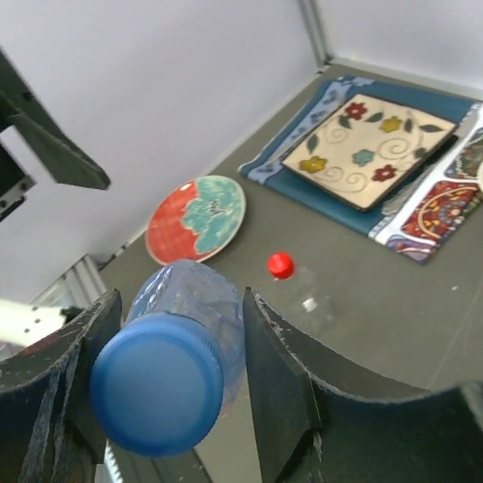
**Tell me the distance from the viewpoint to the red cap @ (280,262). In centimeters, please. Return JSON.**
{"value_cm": 45.7}

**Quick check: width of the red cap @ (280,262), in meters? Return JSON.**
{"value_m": 0.031}

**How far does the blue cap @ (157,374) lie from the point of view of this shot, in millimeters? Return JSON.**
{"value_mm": 94}

